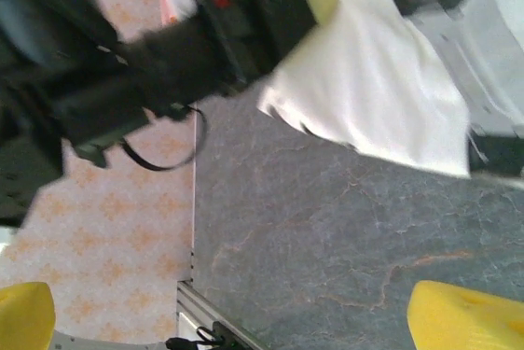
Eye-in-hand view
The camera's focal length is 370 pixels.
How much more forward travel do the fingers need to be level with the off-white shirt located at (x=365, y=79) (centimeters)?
19

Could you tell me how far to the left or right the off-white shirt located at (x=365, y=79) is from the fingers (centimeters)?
10 to the right

